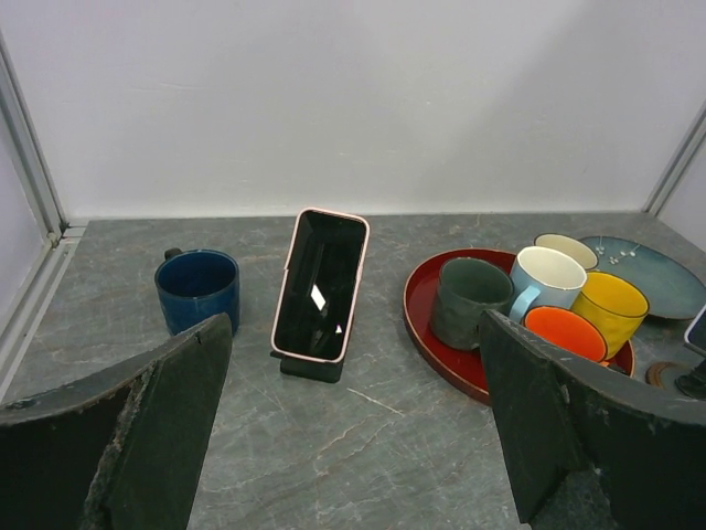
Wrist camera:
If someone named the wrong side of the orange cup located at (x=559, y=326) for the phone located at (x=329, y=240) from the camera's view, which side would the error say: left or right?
right

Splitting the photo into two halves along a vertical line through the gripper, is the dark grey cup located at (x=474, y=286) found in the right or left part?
right

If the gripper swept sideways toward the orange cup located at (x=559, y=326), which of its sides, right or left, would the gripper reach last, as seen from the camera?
right

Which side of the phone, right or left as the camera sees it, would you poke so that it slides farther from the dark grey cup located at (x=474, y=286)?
right

